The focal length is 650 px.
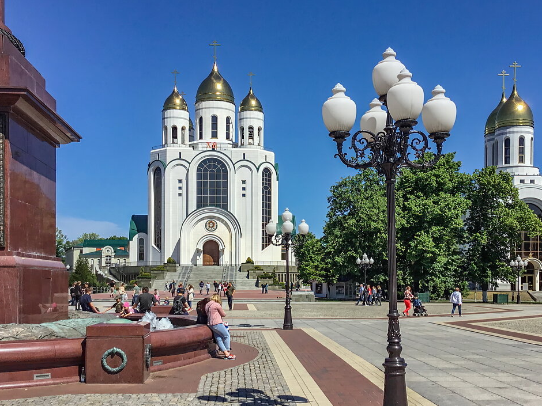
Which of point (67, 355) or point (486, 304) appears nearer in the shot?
point (67, 355)

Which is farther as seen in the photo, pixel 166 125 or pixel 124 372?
pixel 166 125

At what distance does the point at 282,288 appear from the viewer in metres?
63.2

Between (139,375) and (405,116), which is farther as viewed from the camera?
(139,375)

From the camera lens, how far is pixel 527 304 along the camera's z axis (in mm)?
44385

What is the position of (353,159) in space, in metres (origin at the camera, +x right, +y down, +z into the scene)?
(1.14, -0.61, 9.02)

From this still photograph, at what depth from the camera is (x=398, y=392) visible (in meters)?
7.06

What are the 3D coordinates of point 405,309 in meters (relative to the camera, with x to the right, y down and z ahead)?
(6.00, 4.77, 28.93)

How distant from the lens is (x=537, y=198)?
2692 inches

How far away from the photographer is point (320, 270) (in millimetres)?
66773

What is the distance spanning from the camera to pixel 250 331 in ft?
64.0

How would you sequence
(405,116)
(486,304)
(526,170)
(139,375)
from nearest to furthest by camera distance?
(405,116)
(139,375)
(486,304)
(526,170)

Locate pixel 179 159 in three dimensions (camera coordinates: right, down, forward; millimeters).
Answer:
(-10399, -4930, 74676)

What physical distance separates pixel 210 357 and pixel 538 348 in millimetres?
8189

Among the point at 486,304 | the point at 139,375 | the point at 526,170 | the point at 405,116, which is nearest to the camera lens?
the point at 405,116

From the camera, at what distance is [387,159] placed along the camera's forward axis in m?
8.02

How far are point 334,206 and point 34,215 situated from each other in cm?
3559

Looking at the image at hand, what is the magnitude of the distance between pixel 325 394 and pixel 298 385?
0.83 meters

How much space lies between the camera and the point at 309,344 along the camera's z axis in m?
15.9

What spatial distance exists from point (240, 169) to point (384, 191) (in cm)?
3359

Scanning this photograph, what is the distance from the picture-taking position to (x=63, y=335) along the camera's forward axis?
9.69 metres

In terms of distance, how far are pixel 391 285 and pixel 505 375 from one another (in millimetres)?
4853

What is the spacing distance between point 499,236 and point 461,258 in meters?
3.47
